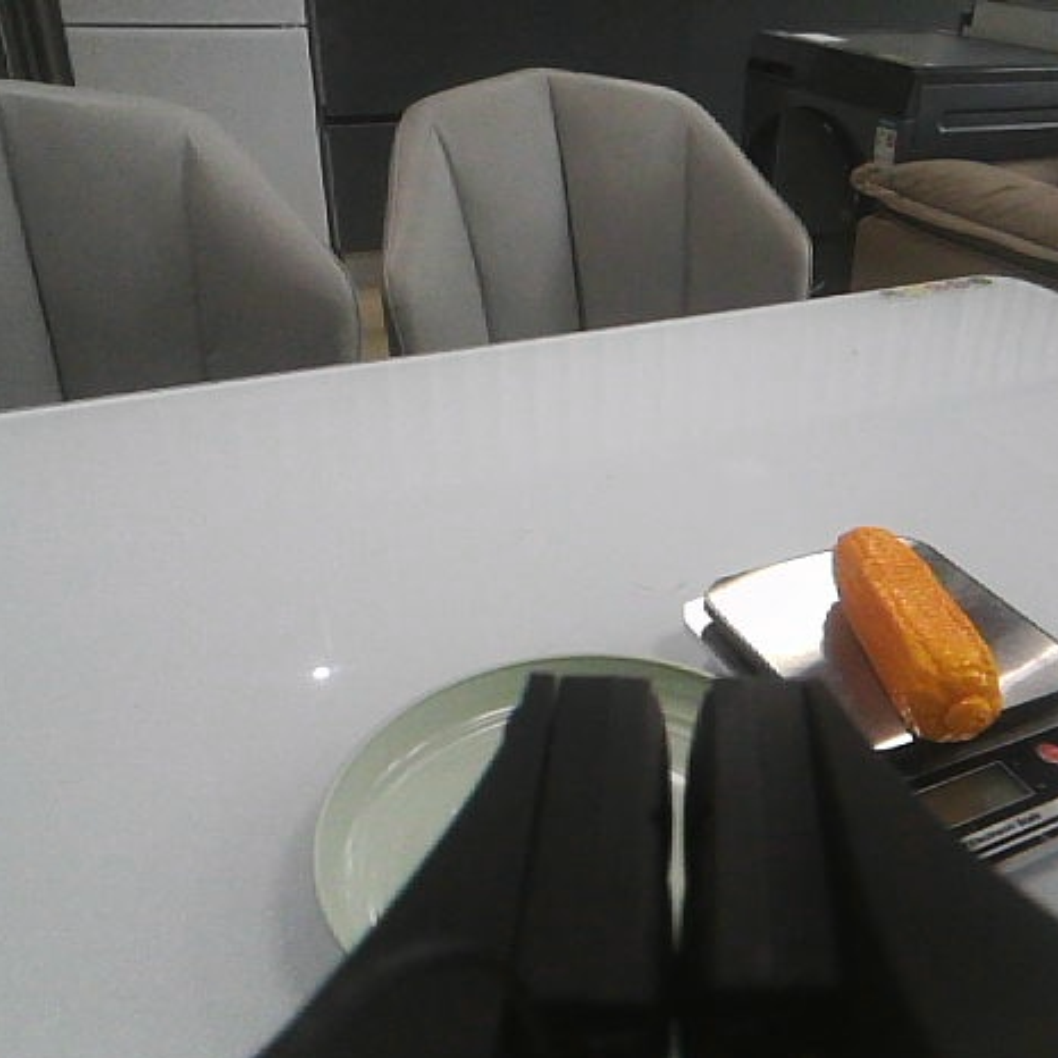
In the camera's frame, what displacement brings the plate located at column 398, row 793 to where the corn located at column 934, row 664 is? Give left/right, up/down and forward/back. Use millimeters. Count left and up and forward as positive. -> [-215, 53, -5]
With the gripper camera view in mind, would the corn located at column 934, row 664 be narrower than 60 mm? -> yes
